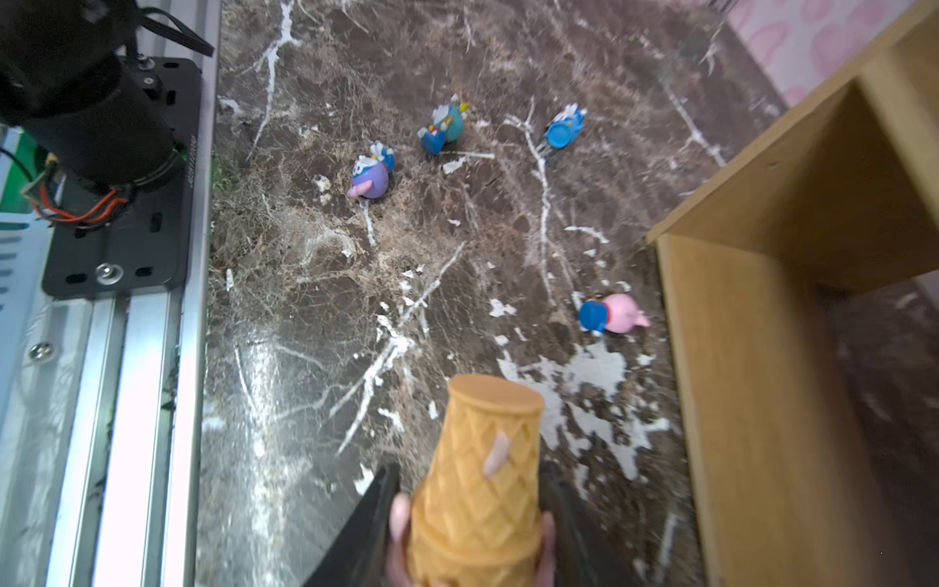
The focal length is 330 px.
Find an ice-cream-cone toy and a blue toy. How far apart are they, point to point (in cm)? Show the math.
Ice-cream-cone toy: at (474, 543), depth ~ 6.0 cm
Blue toy: at (565, 127), depth ~ 32.1 cm
Difference in the image plane ~ 21.7 cm
Depth difference = 32.1 - 6.0 = 26.1 cm
Total distance = sqrt(difference in the image plane**2 + depth difference**2) = sqrt(21.7**2 + 26.1**2) = 33.9 cm
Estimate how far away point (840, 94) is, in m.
0.179
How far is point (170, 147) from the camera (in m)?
0.232
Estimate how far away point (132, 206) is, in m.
0.224
